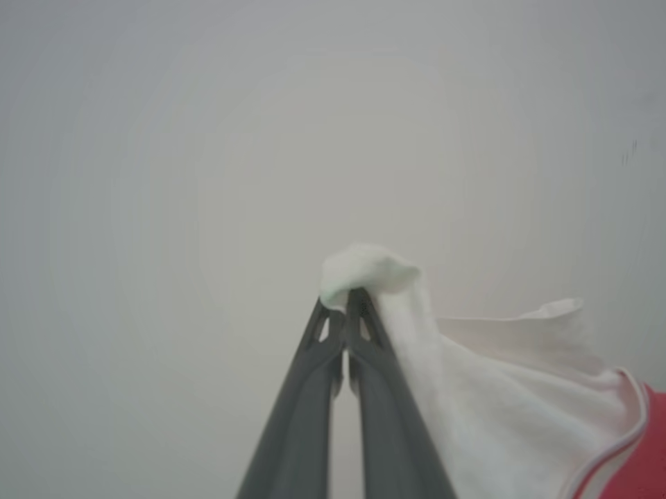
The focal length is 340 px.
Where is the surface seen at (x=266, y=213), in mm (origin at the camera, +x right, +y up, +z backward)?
(-72, 39, -374)

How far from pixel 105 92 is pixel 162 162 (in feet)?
0.289

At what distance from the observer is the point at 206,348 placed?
36.5 centimetres

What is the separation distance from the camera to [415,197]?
1.292 ft

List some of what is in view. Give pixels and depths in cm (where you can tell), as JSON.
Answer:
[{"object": "white sleeve panel", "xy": [502, 387]}, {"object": "pale backdrop", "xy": [114, 208], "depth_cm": 34.8}]

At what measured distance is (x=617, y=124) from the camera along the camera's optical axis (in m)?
0.392

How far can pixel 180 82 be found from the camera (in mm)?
357

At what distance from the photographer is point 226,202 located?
366 millimetres

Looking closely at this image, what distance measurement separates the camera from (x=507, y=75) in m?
0.397

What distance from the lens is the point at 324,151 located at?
1.245 ft

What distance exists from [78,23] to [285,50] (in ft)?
0.682

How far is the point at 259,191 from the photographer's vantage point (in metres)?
0.372

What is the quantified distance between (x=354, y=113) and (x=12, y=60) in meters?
0.347

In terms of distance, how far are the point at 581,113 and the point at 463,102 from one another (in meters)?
0.147

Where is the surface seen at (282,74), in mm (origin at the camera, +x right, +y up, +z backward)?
(-55, 192, -370)
